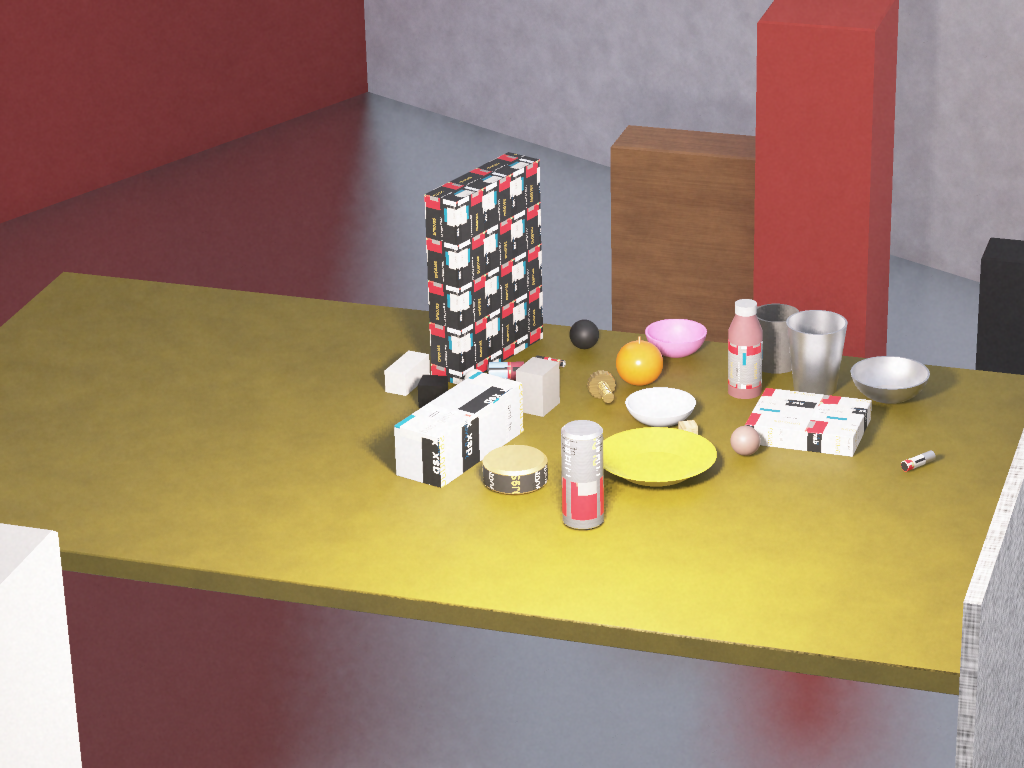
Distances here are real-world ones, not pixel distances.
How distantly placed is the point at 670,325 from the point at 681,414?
29.8 cm

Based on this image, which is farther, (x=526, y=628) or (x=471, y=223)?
(x=471, y=223)

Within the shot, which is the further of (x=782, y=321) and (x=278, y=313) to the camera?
(x=278, y=313)

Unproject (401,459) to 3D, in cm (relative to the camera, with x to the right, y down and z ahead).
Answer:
(-14.5, 9.9, 378.2)

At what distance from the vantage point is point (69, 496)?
376.6cm

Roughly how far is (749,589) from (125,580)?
222.5 centimetres

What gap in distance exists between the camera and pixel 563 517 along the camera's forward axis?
3.66 m

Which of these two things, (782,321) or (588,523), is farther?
(782,321)

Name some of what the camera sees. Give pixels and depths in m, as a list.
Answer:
- bowl [660, 406]: 3.954 m

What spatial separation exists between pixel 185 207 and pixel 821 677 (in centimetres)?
268.6

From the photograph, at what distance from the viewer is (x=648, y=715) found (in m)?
5.00

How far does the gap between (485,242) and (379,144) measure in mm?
3609

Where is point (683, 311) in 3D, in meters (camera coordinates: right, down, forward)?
(0.359, -0.152, 6.019)

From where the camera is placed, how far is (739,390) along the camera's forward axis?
398.1cm

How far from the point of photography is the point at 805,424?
3.84m

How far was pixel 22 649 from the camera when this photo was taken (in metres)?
2.98

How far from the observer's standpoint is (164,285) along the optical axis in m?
4.39

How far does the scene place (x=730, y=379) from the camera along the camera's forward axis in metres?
3.98
